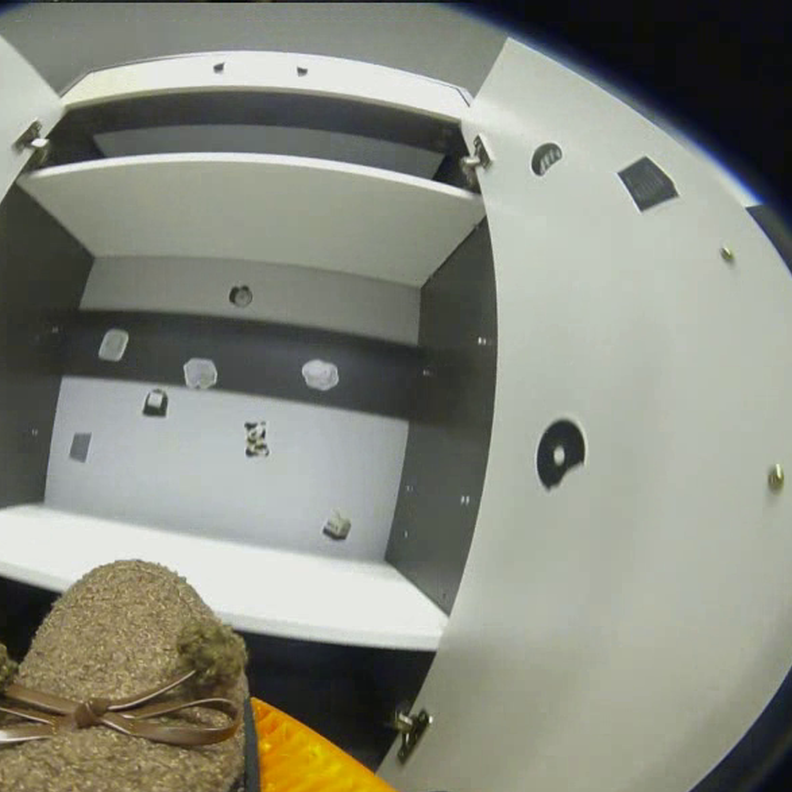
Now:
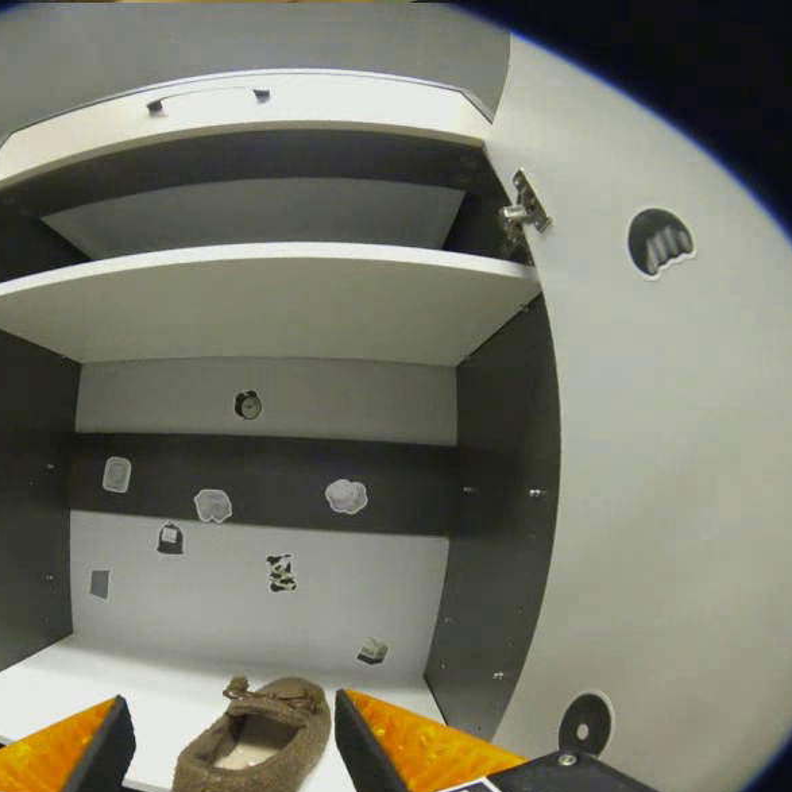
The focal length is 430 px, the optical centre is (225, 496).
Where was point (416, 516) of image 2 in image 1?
[381, 398]
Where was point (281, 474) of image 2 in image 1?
[264, 353]
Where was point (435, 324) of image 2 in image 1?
[406, 241]
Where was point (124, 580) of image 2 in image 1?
[105, 443]
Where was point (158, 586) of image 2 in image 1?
[137, 449]
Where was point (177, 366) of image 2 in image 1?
[182, 262]
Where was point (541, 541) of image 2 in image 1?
[489, 373]
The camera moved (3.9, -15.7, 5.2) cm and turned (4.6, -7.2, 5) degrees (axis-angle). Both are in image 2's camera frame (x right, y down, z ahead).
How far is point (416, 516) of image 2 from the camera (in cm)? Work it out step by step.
Same point in image 1: (381, 398)
Lens distortion: too large to triangulate
Depth ≈ 50.1 cm
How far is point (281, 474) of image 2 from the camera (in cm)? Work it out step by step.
Same point in image 1: (264, 353)
Lens distortion: too large to triangulate
Depth ≈ 53.7 cm
